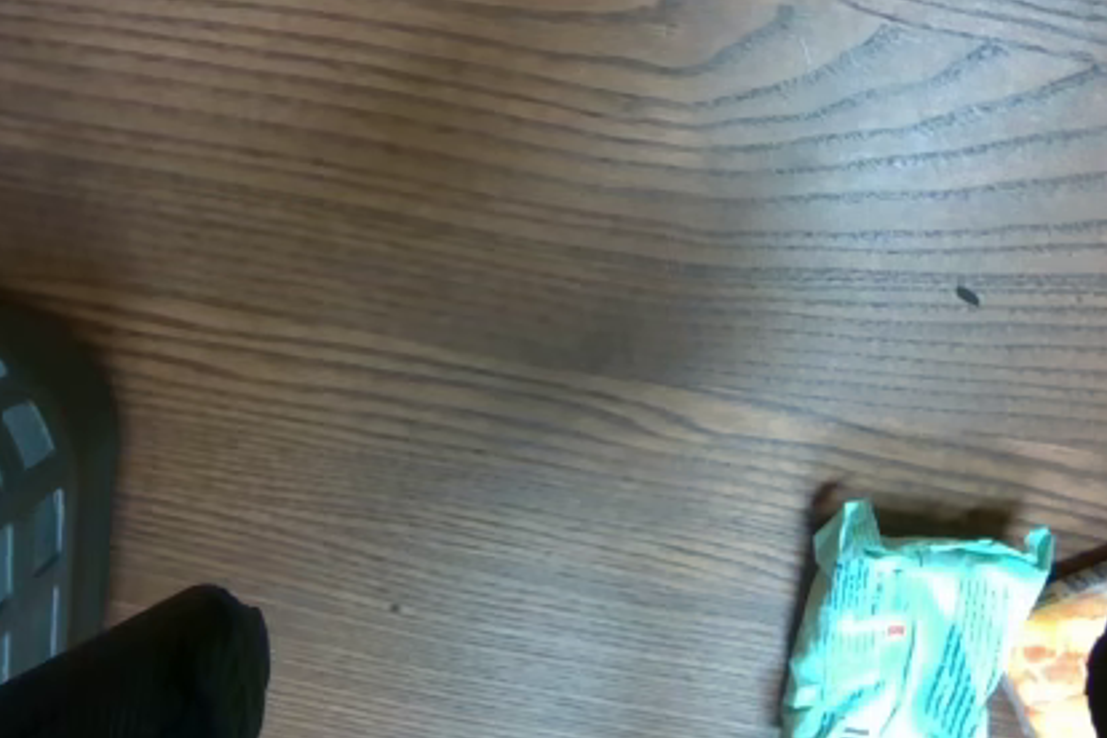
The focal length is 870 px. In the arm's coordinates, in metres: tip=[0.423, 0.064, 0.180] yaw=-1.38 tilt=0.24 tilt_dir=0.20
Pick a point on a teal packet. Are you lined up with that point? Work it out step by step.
Teal packet: pixel (918, 608)
Going straight down, the gripper lands at: (667, 317)
Gap right in the picture ~ 0.079 m
Gap up in the picture ~ -0.087 m
Picture right, in the arm's axes = (cos(yaw), sin(yaw)) = (cos(-1.38), sin(-1.38)) = (0.190, -0.982)
Picture up, in the arm's axes = (-sin(yaw), cos(yaw)) = (0.982, 0.190)
Move = gap right * picture right + gap up * picture up = 0.079 * (0.190, -0.982) + (-0.087) * (0.982, 0.190) = (-0.070, -0.094) m
Goal = tip + move = (0.423, 0.064) + (-0.070, -0.094) = (0.353, -0.030) m
Distance to move = sqrt((-0.070)**2 + (-0.094)**2) = 0.117 m
Lined up (within 0.02 m)? 0.117 >= 0.02, so no
